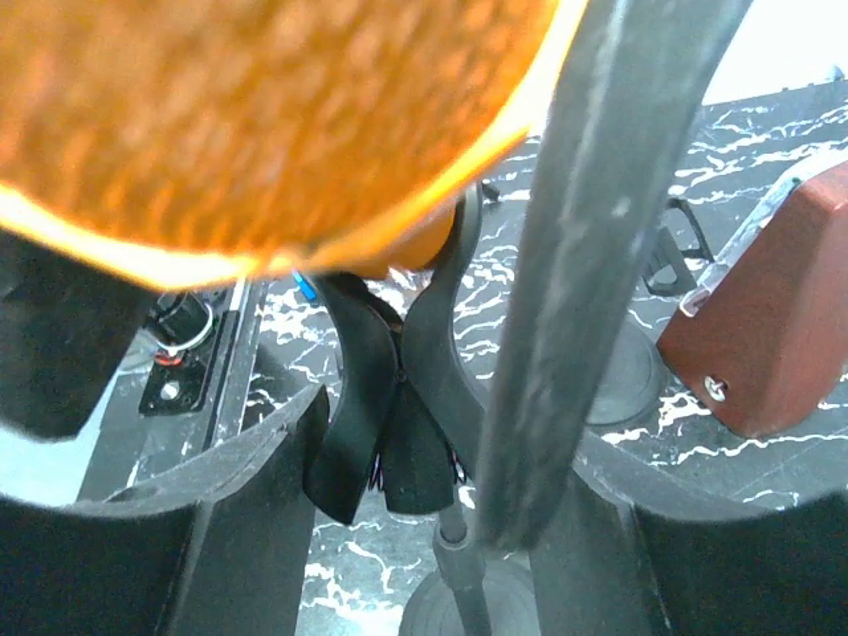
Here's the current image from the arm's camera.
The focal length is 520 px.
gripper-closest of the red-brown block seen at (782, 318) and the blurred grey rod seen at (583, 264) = blurred grey rod
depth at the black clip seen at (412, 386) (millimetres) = 114
